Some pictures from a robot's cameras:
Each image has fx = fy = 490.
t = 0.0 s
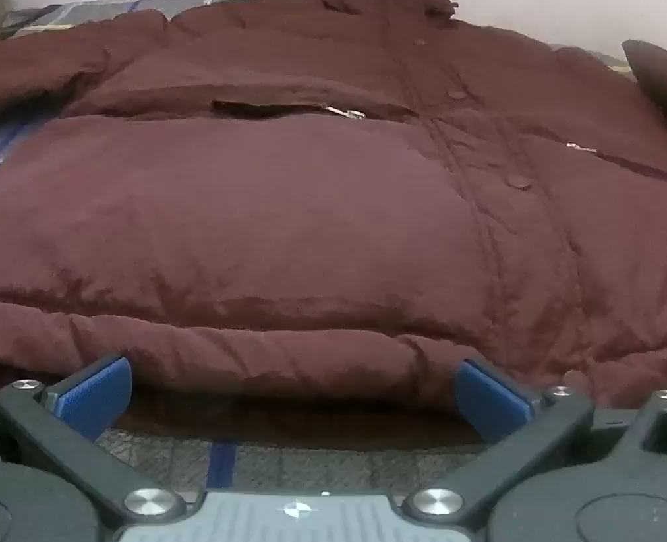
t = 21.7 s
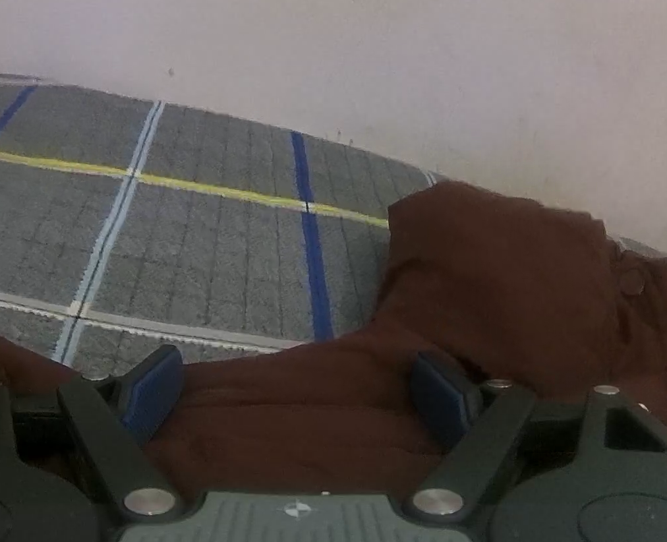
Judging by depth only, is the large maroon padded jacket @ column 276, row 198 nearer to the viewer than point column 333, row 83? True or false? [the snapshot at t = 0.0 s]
true

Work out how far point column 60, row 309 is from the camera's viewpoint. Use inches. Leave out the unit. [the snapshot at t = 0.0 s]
6.3

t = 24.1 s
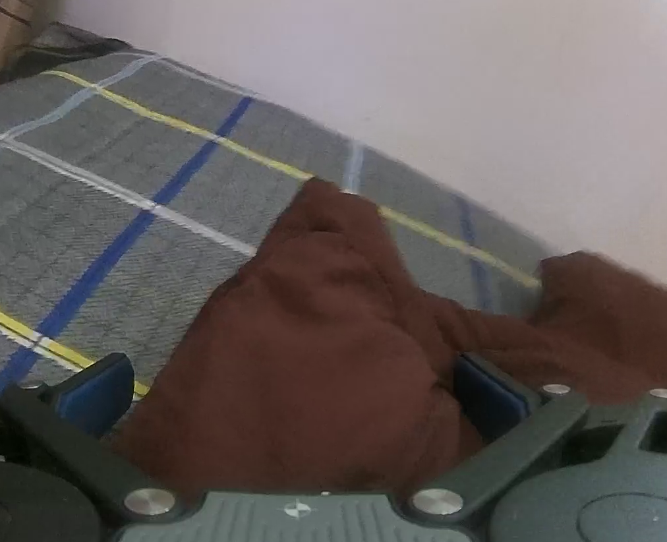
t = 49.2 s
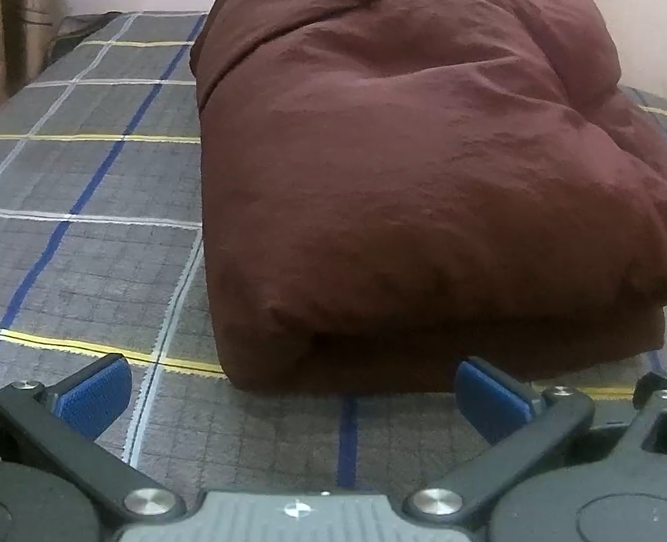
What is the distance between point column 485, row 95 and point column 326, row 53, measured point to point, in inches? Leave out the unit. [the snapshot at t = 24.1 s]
5.8

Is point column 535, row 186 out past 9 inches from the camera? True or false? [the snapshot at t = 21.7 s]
true

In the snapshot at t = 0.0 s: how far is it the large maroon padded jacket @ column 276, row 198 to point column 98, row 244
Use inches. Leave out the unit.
2.9

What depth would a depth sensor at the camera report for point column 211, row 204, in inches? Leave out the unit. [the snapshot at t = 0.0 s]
7.7

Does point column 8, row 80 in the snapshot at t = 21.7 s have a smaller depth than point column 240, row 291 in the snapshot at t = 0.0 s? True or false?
false

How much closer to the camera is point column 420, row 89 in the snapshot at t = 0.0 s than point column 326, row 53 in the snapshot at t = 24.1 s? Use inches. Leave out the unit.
2.5

